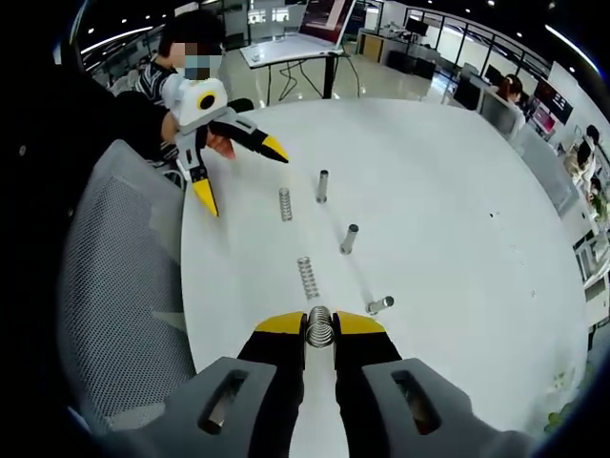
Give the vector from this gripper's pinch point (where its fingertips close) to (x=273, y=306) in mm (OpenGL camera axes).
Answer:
(-52, -37, -104)

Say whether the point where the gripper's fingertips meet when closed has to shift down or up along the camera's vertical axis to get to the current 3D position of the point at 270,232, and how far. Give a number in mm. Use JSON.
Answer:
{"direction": "up", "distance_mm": 52}

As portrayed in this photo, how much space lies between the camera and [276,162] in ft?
1.183

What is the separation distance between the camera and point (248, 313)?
223 mm

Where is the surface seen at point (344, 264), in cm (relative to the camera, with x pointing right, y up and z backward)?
(4.2, -5.1, -26.0)

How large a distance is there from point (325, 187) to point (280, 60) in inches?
15.61

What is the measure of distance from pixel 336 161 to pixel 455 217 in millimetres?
249

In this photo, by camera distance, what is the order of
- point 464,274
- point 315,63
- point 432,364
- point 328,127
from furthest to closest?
point 315,63 > point 328,127 > point 464,274 > point 432,364

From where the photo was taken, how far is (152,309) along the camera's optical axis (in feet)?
0.632

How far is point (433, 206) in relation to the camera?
31.7 centimetres

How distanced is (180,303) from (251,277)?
13.2 centimetres

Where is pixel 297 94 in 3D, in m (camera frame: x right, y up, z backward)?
(-0.165, 1.462, -1.923)

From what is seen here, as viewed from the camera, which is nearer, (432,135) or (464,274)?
(464,274)

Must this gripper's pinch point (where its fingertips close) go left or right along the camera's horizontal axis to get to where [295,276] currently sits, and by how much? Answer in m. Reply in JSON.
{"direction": "left", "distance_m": 0.025}

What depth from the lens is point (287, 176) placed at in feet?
1.116

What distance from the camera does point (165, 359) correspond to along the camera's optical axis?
0.164 meters

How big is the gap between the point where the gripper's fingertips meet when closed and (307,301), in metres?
0.113

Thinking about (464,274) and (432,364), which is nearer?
(432,364)

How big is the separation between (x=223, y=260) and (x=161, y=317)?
0.427 feet

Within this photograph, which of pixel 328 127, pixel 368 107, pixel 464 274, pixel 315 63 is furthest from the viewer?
pixel 315 63

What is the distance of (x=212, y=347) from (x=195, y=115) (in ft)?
0.956

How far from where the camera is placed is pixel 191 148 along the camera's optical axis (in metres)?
0.216

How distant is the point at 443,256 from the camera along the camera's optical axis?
26.7 cm

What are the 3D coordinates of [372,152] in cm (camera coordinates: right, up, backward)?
(12.3, 15.2, -38.6)

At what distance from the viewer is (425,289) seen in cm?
24.0

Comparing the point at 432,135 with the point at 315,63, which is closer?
the point at 432,135

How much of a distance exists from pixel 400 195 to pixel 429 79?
5.051 metres
